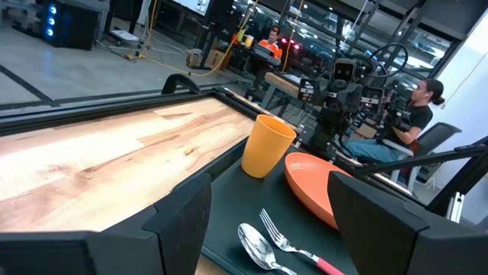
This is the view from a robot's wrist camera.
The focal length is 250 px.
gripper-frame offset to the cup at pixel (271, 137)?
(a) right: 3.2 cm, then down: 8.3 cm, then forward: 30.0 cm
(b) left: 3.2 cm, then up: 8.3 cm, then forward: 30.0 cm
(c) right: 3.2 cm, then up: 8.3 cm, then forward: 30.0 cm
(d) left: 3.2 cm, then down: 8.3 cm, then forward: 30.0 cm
(a)
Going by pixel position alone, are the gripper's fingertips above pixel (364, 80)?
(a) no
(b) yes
(a)
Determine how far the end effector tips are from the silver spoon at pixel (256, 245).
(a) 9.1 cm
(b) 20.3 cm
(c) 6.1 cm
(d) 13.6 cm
(b)
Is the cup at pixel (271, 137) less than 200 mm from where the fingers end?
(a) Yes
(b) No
(b)
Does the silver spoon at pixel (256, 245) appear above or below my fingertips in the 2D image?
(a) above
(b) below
(b)
